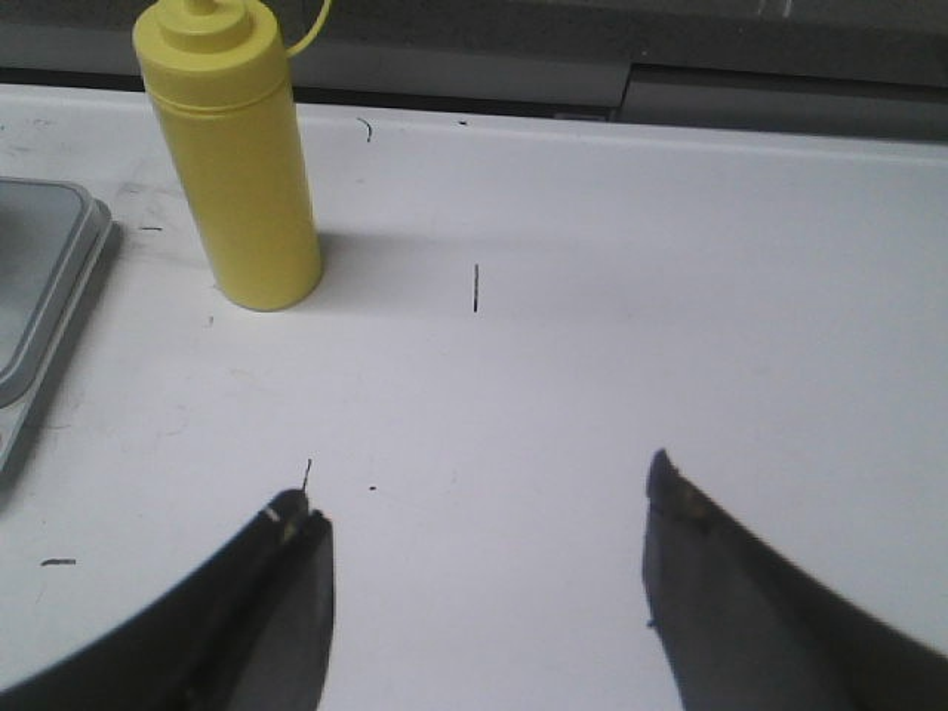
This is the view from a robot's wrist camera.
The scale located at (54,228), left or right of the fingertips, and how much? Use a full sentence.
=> The side-to-side move that centers the gripper on the scale located at (54,228) is 23.7 cm to the left.
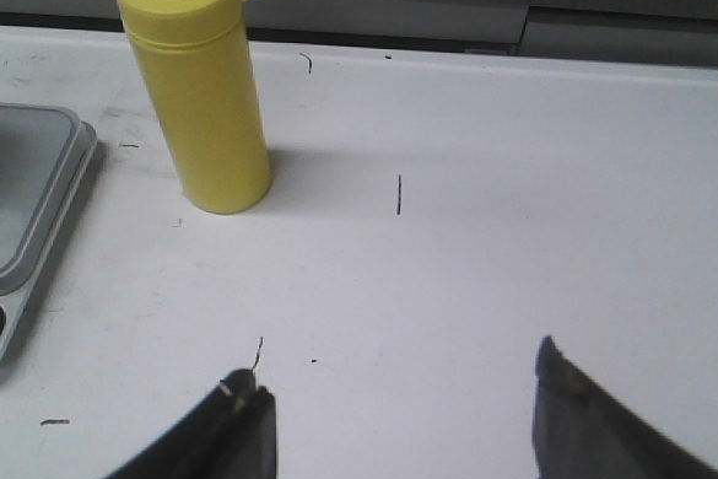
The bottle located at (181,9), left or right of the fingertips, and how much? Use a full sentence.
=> The side-to-side move that centers the gripper on the bottle located at (181,9) is 10.6 cm to the left.
